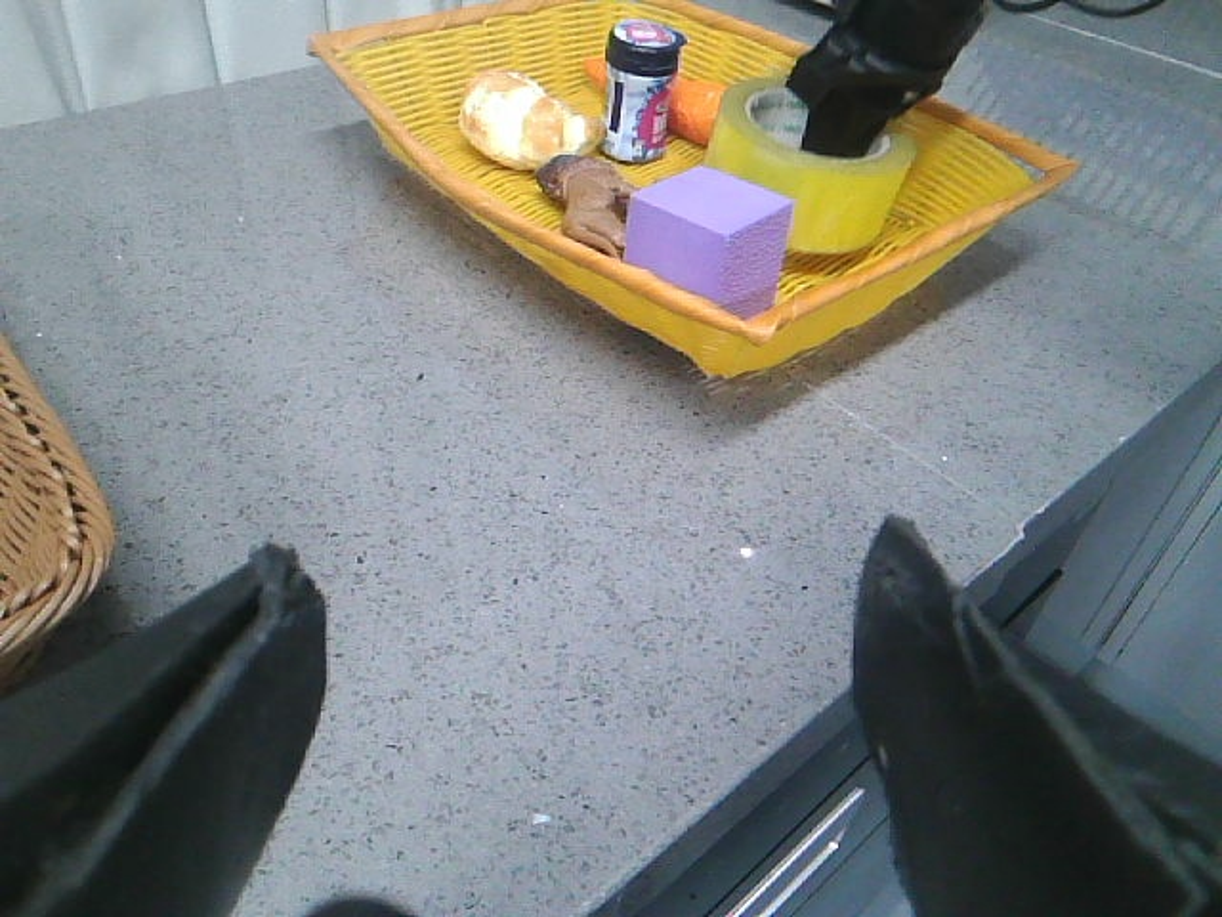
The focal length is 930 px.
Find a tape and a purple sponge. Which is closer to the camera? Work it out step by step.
Tape: at (842, 195), depth ≈ 49.1 cm
Purple sponge: at (711, 230), depth ≈ 43.5 cm
Compare the depths: 43.5 < 49.1
Closer: purple sponge
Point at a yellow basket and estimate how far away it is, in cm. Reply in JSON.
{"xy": [405, 67], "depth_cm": 61.3}
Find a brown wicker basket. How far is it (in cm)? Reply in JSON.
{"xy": [58, 530], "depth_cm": 29.0}
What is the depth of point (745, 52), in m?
0.668
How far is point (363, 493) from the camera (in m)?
0.399
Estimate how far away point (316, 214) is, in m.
0.573
